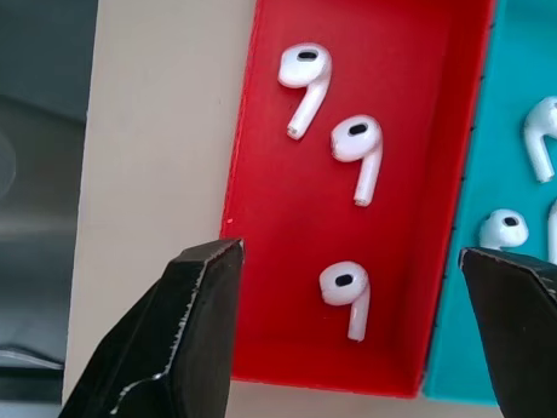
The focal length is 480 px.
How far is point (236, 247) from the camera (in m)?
0.099
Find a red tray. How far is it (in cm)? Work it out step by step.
Location: (400, 11)
Endpoints: (235, 141), (460, 174)
Size in pixels = √((460 − 235)² + (174 − 141)²) = 227 px
Physical size ≈ 8.1 cm
Distance from the camera = focal length × physical size ÷ size in pixels = 480 × 8.1 ÷ 227 = 17.1 cm
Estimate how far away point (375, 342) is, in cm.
18.7
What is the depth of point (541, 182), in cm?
18.9
